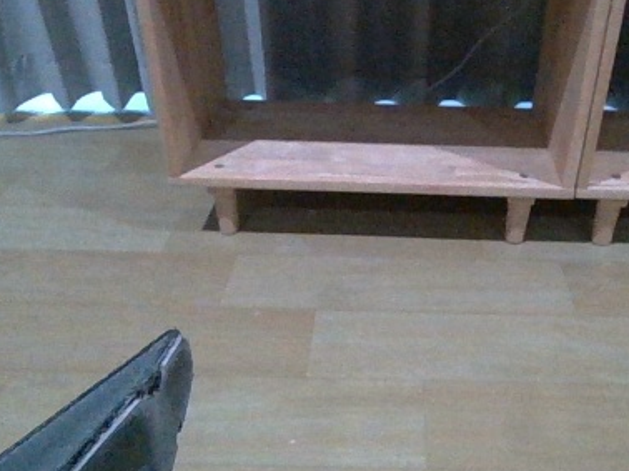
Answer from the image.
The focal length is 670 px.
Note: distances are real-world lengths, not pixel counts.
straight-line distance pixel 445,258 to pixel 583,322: 23 cm.
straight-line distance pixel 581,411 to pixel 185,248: 62 cm.
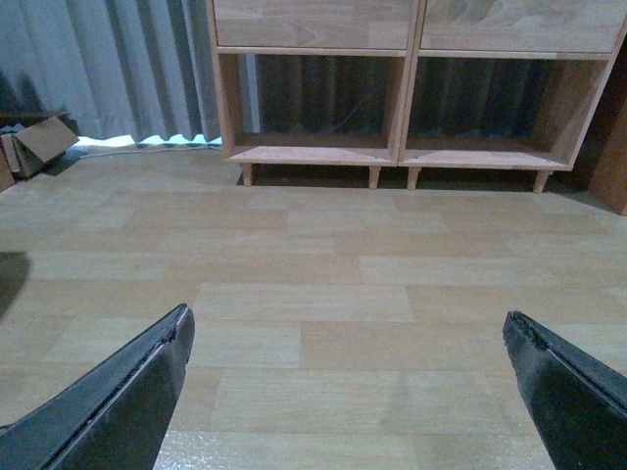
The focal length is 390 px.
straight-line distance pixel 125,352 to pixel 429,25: 132 cm.
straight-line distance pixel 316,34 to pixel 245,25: 21 cm.
